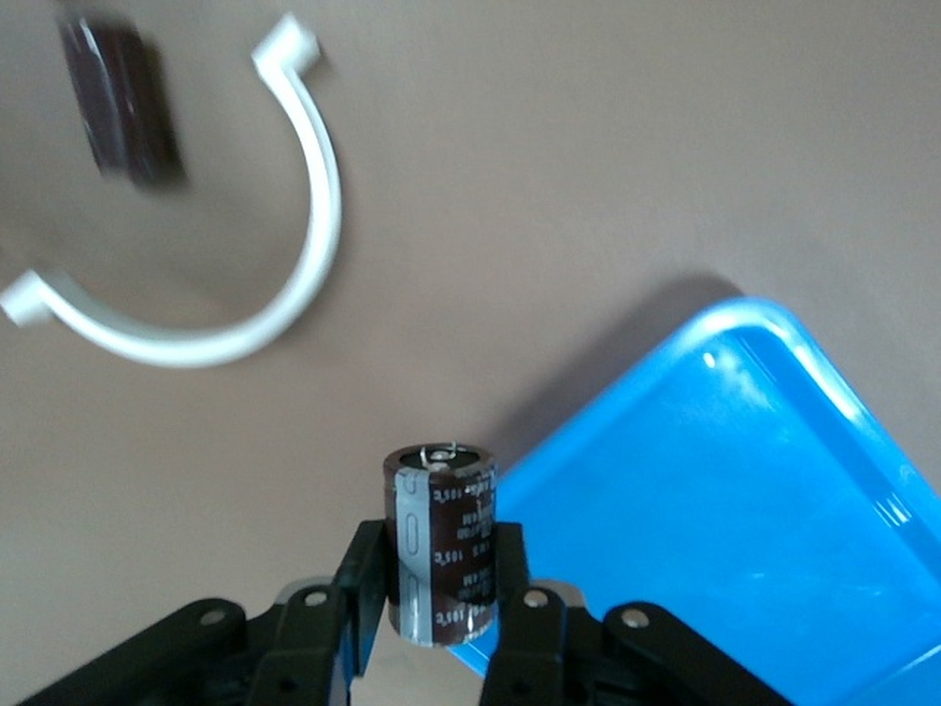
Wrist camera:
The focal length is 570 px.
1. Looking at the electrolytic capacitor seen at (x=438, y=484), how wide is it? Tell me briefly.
0.026 meters or so.
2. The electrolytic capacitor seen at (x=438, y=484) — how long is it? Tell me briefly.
0.052 meters.
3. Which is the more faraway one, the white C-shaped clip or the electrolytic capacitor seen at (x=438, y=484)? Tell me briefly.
The white C-shaped clip.
